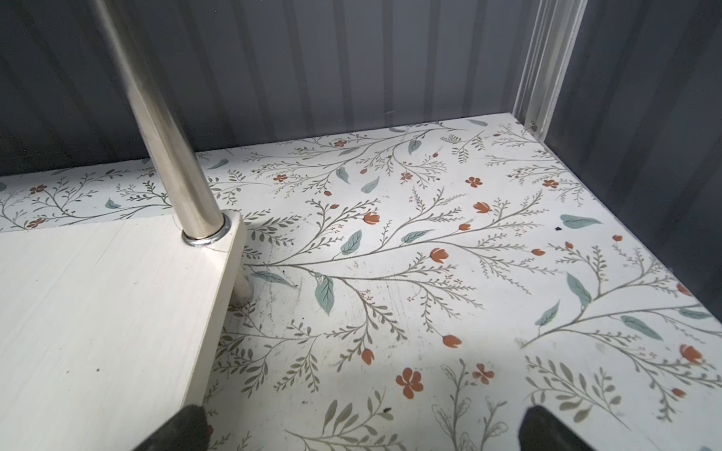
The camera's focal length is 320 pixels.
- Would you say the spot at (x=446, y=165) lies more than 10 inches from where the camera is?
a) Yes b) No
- a
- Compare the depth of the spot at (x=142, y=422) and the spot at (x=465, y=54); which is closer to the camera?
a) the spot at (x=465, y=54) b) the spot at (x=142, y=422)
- b
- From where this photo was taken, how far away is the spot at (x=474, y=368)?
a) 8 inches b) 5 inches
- a
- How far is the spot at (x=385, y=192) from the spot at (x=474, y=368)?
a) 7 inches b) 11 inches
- a
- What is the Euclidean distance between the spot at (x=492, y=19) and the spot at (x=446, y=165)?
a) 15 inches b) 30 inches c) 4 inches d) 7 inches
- d
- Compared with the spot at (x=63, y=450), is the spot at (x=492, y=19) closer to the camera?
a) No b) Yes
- a
